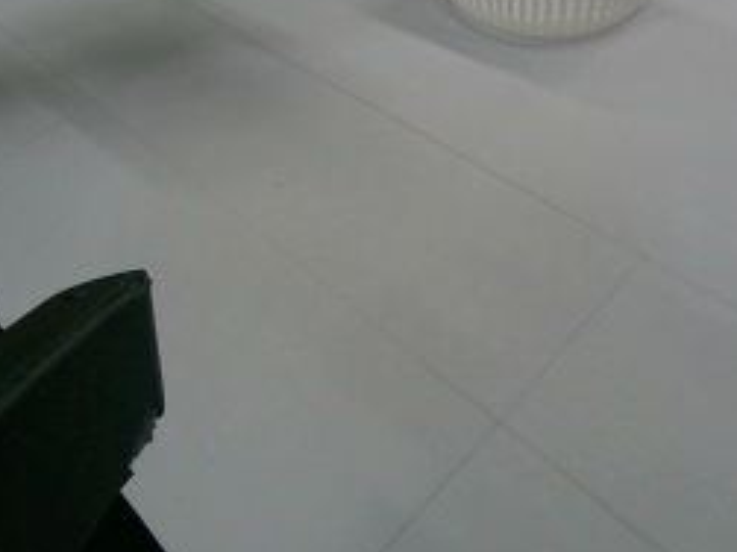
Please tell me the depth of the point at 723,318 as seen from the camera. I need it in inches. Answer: 9.0 inches.
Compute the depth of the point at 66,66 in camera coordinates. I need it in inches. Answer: 16.2 inches.
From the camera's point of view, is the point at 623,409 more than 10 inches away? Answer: No.
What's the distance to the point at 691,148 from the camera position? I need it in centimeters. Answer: 27.7 centimeters.
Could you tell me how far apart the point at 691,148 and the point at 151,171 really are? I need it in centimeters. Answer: 26.5 centimeters.
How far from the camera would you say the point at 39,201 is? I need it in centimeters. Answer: 34.1 centimeters.
